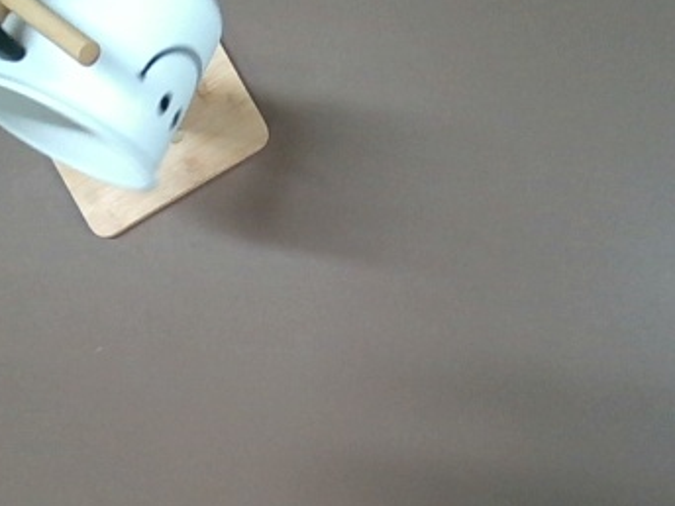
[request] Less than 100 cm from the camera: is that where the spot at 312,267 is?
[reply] Yes.
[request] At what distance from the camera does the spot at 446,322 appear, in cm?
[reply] 60.2 cm.
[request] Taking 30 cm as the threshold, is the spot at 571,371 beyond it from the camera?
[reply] Yes.
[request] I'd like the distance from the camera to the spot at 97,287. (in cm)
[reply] 60.3 cm.
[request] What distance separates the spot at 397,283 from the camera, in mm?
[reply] 603 mm.
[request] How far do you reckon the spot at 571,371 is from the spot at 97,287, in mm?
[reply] 379 mm.
